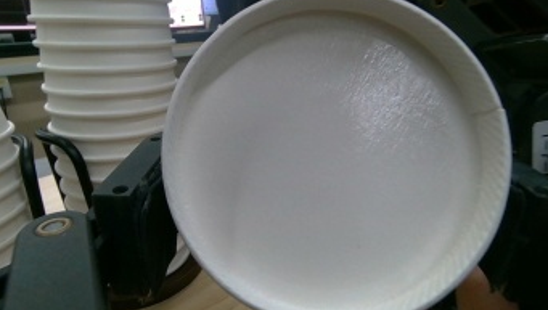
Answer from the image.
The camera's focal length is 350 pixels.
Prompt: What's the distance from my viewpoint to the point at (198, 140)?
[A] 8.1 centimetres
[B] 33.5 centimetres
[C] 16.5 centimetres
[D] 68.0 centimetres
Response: [A] 8.1 centimetres

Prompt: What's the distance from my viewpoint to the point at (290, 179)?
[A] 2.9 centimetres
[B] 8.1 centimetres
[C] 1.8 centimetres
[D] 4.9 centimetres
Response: [B] 8.1 centimetres

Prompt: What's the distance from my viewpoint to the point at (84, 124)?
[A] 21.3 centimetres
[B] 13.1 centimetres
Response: [A] 21.3 centimetres

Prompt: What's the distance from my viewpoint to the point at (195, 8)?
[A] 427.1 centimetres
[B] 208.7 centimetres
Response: [B] 208.7 centimetres

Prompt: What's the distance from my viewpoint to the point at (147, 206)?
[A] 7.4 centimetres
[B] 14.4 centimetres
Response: [A] 7.4 centimetres

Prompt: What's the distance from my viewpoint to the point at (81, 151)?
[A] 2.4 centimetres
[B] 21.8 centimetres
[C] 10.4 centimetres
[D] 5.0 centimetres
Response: [B] 21.8 centimetres

